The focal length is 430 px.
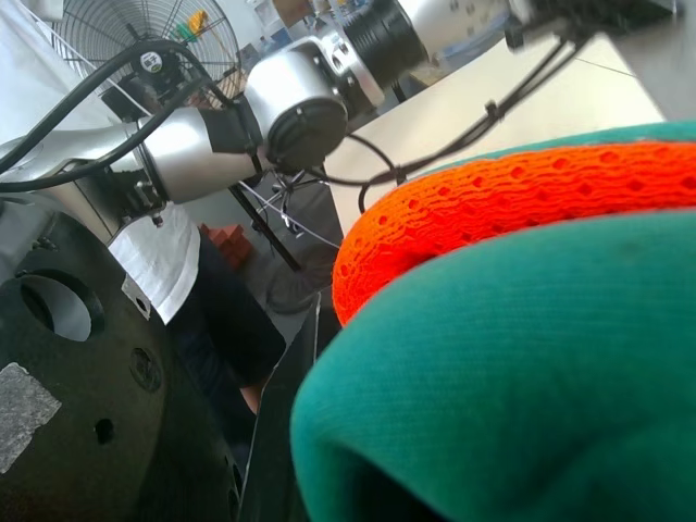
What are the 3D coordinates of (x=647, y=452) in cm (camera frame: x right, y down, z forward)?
(3.5, 2.2, 4.9)

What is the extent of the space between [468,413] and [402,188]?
0.108ft

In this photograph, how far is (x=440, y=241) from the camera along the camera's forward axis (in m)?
0.06

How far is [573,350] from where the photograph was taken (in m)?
0.05

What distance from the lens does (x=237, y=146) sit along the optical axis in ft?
0.94

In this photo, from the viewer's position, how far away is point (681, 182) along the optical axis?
5.9 centimetres

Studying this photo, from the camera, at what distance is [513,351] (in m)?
0.05

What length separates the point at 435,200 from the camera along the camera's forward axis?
0.06 m

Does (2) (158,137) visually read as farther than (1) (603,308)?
Yes

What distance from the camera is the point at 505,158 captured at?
0.200 feet

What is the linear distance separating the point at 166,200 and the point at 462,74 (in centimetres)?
60.7

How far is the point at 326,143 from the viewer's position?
303 millimetres

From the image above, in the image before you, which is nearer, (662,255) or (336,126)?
(662,255)

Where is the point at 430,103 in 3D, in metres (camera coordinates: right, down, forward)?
(0.148, -0.263, 0.715)

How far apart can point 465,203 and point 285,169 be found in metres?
0.26

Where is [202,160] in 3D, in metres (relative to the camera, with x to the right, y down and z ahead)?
(-0.091, -0.066, 0.281)

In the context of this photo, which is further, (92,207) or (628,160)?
(92,207)

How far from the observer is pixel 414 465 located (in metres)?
0.05

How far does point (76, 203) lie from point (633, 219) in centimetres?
27.5

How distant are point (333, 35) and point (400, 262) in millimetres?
265

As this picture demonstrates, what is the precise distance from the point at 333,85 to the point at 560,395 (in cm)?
27.4
